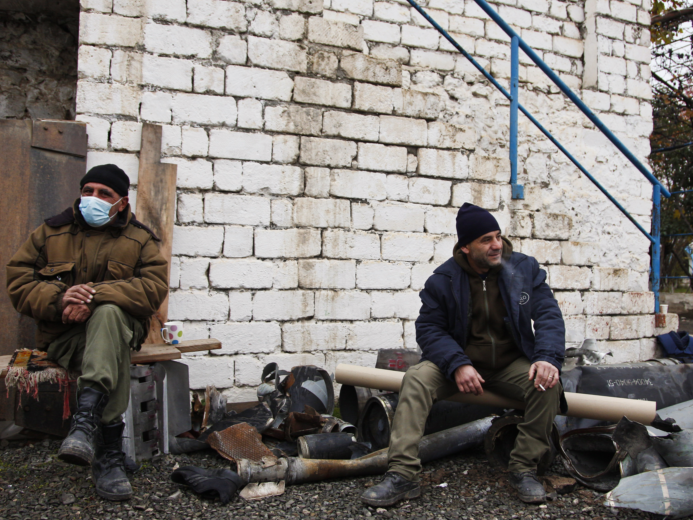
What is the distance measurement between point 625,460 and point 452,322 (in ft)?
3.62

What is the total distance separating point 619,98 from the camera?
5849mm

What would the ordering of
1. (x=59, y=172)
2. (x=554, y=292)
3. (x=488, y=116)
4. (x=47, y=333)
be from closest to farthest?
(x=47, y=333) → (x=59, y=172) → (x=554, y=292) → (x=488, y=116)

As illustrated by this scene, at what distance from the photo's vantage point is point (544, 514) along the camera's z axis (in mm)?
2455

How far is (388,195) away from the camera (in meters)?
4.37

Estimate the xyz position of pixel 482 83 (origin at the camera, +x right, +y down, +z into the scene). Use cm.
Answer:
(147, -190, 561)

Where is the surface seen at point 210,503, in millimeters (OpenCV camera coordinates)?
(-660, 1180, 2539)

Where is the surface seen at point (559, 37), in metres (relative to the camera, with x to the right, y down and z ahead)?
(2.43, -2.54, 5.91)

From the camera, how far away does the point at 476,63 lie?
4896 mm

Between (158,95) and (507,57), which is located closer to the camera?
(158,95)

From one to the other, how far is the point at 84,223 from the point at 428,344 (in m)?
2.10

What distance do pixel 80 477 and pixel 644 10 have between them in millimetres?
7057

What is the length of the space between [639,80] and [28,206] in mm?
6250

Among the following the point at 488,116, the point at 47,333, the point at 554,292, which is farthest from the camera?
the point at 488,116

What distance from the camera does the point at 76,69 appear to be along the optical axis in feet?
15.4

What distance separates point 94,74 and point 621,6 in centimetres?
555

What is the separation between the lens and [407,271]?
4395 millimetres

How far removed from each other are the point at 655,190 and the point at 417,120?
8.61 ft

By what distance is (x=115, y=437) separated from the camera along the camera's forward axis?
2676 millimetres

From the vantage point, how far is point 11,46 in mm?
4497

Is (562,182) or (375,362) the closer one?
(375,362)

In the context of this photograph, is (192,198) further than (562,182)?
No

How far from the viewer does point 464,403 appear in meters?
3.31
